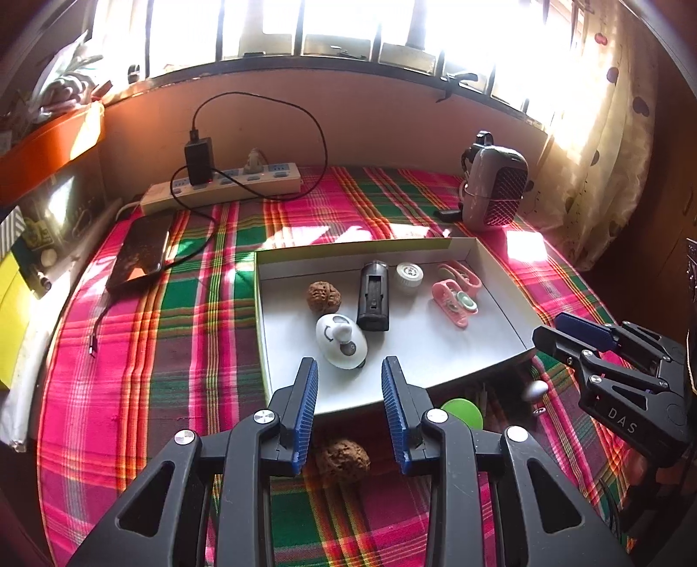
Input: Which way across the photo must the white tray at column 501, row 279 be dragged so that it reaches the walnut? Answer right or left.
Output: left
Input: To get to the white panda toy in this view, which way must the white tray at column 501, row 279 slide, left or right?
Output: left
Input: left or right: which way does the black holder at column 373, row 297 go to reach the phone?
Output: left
Input: If the robot picked up the black holder at column 373, row 297 and carried it to the power strip, would that object end up farther from the camera or closer to it than where it started?
Output: farther
